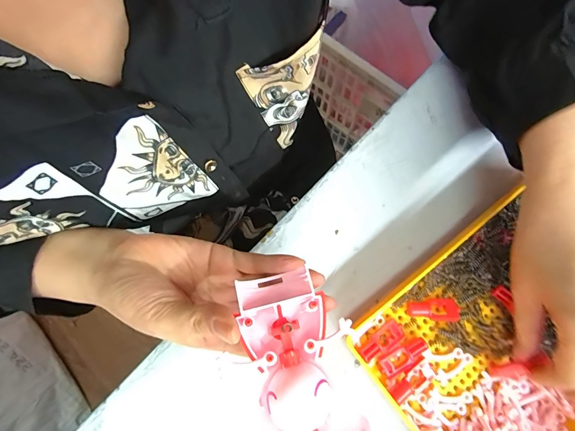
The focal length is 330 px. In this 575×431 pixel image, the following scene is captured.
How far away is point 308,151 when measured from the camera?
0.53m

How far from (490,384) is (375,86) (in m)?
0.67

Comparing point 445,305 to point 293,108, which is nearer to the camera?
point 445,305

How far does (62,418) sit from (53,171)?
929 mm

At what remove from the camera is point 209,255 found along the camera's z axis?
0.24 meters

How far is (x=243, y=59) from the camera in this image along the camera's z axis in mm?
249

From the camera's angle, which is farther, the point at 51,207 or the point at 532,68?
the point at 51,207

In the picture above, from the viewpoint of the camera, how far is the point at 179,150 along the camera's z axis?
25.7 centimetres

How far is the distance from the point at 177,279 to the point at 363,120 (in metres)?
0.82

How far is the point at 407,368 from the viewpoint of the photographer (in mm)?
235

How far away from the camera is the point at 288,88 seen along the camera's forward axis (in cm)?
27.5

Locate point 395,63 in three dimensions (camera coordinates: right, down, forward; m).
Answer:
(0.285, -0.401, 0.841)

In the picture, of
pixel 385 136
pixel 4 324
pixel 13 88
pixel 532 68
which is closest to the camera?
pixel 13 88

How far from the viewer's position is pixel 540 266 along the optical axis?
0.18m

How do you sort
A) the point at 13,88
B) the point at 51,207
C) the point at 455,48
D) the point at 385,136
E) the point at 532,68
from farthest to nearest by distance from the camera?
1. the point at 385,136
2. the point at 455,48
3. the point at 51,207
4. the point at 532,68
5. the point at 13,88

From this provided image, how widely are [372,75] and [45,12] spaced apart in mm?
663

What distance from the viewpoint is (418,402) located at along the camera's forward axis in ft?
0.76

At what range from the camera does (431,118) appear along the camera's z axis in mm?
310

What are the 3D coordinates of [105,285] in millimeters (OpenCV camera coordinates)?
(-114, 44, 219)

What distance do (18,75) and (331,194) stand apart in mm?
211

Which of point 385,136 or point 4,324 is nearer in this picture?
point 385,136

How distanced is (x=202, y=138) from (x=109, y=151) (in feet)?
0.22

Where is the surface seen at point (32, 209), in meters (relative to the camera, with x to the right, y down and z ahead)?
(-0.162, -0.004, 0.226)
